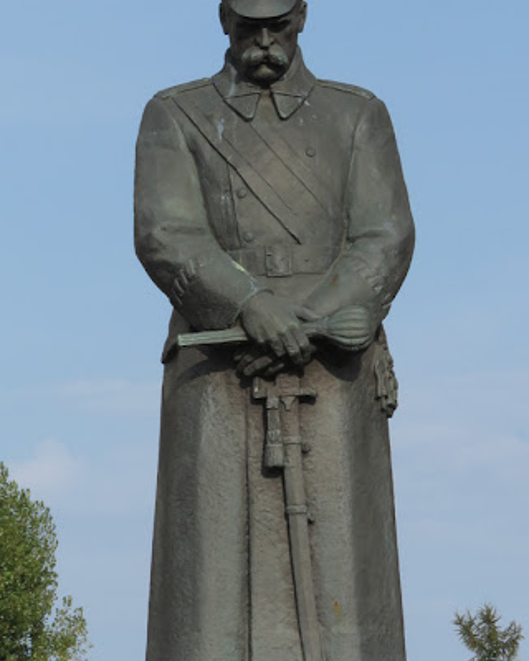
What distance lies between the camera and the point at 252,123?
32.4 feet

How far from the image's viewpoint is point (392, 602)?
9504 millimetres

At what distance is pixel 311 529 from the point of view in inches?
367

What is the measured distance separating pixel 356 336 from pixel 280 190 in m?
0.91

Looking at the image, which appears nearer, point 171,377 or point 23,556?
point 171,377

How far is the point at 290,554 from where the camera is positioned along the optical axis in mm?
9240

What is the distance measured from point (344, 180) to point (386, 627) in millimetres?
2190

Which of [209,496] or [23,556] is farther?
[23,556]

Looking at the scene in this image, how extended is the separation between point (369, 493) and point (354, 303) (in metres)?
0.92

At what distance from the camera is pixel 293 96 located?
391 inches

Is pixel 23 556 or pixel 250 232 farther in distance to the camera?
pixel 23 556

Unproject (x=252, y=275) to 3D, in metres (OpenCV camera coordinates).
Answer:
(-0.06, -0.26, 9.55)

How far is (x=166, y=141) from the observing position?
32.5 feet

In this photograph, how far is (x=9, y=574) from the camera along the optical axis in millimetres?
42353

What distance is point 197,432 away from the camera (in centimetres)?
948

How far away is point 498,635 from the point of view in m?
61.0

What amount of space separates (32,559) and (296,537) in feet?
112

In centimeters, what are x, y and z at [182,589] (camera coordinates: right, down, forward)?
(-38, 121, 933)

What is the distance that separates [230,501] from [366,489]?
2.14ft

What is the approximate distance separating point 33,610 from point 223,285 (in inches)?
1352

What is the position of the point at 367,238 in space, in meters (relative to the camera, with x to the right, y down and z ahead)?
(0.50, -0.44, 9.68)
